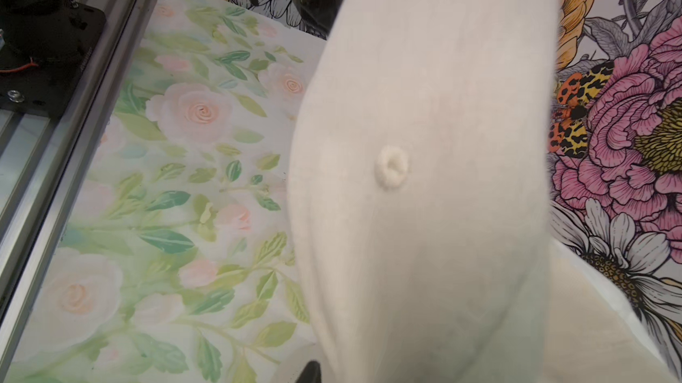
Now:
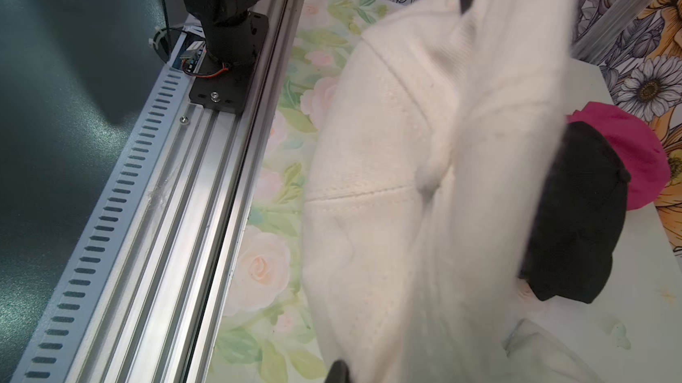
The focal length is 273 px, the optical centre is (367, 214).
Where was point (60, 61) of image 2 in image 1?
out of view
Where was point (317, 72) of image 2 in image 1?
[169, 77]
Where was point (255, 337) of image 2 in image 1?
[64, 380]
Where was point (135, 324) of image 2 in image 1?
out of view
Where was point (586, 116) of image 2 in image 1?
hidden
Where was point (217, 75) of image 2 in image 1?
[20, 71]
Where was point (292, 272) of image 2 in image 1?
[123, 296]
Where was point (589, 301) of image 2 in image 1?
hidden
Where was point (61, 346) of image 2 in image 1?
out of view
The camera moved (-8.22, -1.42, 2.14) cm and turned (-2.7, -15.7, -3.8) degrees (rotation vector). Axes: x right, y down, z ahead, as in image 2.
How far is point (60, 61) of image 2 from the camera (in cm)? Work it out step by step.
Match in image 1: out of view, so can't triangulate
Depth by eye ≈ 35.8 cm
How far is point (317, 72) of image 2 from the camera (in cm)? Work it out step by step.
Match in image 1: (169, 77)
Lens distortion: small, but non-square pixels can throw off triangulation
Depth by eye ≈ 45.2 cm
